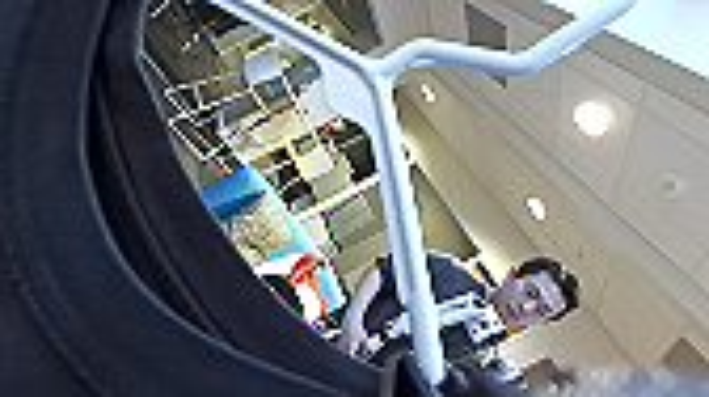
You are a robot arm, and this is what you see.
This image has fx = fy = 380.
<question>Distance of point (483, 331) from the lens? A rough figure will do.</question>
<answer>98 cm</answer>
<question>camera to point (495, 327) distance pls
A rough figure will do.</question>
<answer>99 cm</answer>
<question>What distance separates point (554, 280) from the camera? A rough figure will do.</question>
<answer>112 cm</answer>
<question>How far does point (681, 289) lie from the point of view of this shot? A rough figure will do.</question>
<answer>219 cm</answer>
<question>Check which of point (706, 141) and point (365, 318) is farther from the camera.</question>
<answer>point (706, 141)</answer>
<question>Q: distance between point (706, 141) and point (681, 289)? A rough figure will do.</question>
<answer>96 cm</answer>
